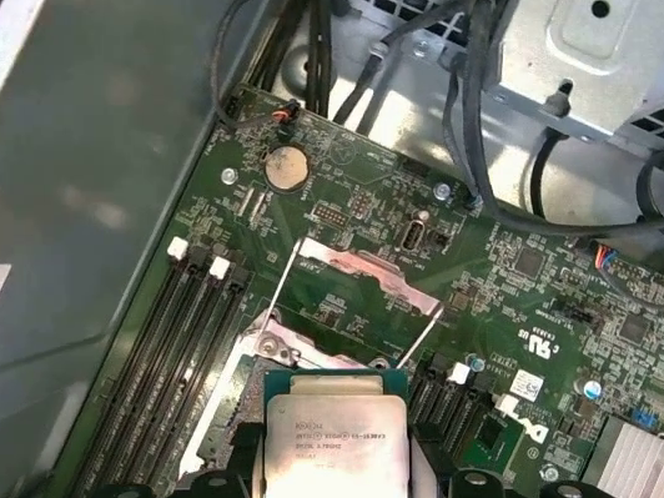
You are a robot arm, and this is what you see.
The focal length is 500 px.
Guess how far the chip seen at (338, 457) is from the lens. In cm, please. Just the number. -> 14.9
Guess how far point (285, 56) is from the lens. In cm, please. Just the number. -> 25.3
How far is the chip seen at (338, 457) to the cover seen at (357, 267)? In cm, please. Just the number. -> 10.1
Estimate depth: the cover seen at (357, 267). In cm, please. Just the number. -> 23.4
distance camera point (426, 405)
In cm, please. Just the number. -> 23.0
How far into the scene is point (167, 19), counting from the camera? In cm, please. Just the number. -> 15.1
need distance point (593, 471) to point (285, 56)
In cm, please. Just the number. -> 24.8
